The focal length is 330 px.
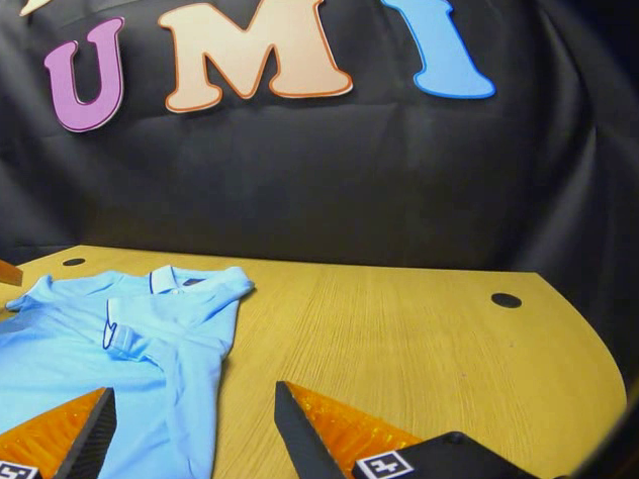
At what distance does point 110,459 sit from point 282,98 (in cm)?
64.7

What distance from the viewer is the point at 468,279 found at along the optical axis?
573mm

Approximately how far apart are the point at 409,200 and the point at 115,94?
67.1 centimetres

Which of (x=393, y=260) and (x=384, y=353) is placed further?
(x=393, y=260)

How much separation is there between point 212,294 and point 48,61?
84.3 cm

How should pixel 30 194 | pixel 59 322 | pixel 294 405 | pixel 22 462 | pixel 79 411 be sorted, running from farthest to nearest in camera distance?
pixel 30 194
pixel 59 322
pixel 294 405
pixel 79 411
pixel 22 462

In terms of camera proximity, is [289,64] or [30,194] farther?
[30,194]

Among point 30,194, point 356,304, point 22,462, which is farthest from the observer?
point 30,194

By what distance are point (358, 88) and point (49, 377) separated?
687 mm

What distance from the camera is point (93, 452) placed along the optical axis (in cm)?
6.9

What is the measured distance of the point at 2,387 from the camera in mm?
167

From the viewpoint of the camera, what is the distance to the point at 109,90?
1.793 feet

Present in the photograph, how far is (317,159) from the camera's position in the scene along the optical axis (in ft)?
1.957

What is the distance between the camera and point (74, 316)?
338 millimetres

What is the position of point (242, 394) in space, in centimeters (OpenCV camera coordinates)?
(-5.9, 15.9, 25.7)

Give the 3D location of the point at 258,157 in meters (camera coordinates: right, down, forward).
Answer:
(-0.110, -0.180, 0.601)

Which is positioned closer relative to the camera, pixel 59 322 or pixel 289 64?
pixel 59 322

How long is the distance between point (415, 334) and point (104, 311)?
0.423 meters

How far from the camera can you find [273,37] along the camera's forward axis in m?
0.529

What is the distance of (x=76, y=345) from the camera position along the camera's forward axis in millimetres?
279

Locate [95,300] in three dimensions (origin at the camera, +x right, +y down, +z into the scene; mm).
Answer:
(-338, 110, 402)

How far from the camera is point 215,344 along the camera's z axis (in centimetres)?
32.0

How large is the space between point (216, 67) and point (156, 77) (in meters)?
0.140
